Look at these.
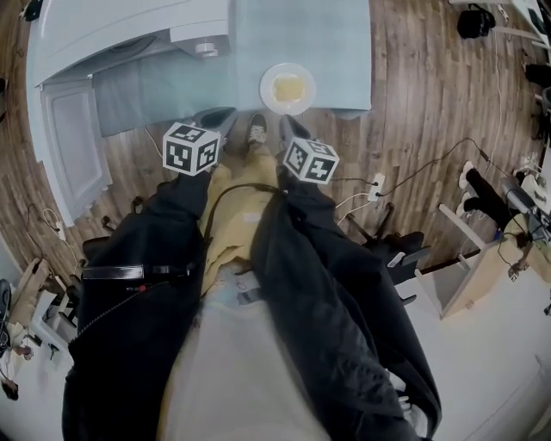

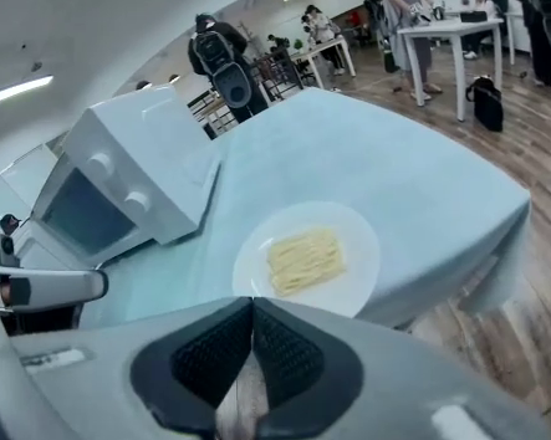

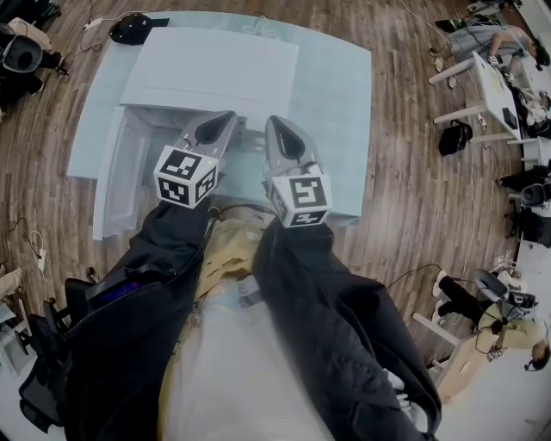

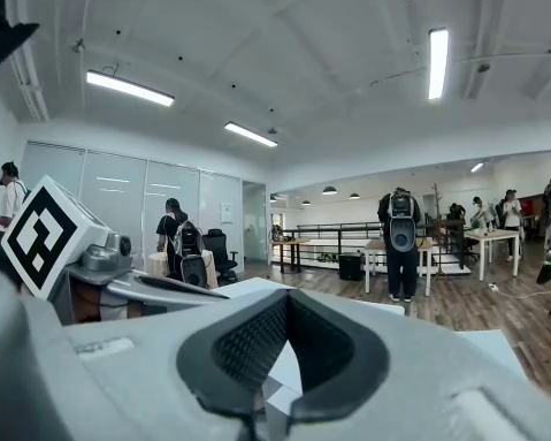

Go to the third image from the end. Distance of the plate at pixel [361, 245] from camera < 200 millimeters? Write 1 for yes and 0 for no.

1

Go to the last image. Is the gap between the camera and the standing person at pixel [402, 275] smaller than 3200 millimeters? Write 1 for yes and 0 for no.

1

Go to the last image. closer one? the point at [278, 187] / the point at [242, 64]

the point at [242, 64]

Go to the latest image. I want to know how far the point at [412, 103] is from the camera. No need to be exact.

about 2410 millimeters

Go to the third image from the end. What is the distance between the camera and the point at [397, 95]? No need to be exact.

about 1699 millimeters

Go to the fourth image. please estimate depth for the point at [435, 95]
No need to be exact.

about 1387 millimeters

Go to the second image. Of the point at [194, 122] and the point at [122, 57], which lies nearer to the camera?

the point at [194, 122]

